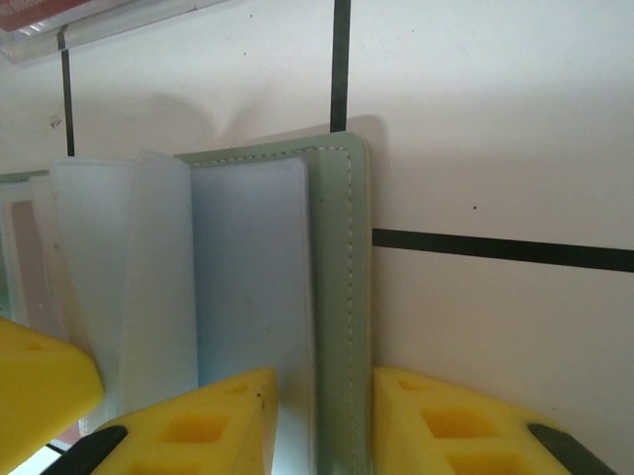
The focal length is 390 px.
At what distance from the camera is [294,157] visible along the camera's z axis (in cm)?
8.6

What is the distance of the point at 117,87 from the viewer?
0.119 meters

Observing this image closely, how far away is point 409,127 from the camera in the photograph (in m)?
0.082

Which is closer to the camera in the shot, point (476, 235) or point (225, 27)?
point (476, 235)

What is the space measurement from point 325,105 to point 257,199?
2.7 cm

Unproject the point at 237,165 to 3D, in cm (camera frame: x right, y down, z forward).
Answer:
(-1.9, -1.8, 9.3)

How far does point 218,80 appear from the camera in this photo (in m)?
0.102

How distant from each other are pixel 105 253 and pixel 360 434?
0.245 ft

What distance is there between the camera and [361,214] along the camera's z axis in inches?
3.27

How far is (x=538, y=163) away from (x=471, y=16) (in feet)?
0.102

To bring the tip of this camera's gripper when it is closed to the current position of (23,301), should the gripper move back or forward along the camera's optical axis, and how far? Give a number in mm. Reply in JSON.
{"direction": "forward", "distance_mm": 52}

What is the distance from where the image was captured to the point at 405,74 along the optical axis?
0.081 metres

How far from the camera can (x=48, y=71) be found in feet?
0.439

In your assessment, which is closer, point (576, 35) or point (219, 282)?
point (576, 35)

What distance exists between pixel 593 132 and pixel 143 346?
4.08 inches

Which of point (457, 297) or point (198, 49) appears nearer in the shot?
point (457, 297)

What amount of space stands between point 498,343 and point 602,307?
0.064ft

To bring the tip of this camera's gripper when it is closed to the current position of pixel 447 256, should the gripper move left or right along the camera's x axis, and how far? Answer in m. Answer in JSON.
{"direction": "right", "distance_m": 0.025}

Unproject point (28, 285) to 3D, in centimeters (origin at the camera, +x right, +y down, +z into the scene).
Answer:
(-10.5, 1.6, 14.1)

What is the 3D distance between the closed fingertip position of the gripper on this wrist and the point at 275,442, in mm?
21

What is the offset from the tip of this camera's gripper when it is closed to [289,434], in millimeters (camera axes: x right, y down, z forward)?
(-9, 13, 3)

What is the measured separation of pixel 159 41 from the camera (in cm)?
11.0

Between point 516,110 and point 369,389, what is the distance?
6.5 cm

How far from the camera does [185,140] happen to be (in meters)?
0.109

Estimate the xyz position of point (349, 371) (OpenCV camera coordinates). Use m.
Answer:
(0.007, 0.029, 0.088)
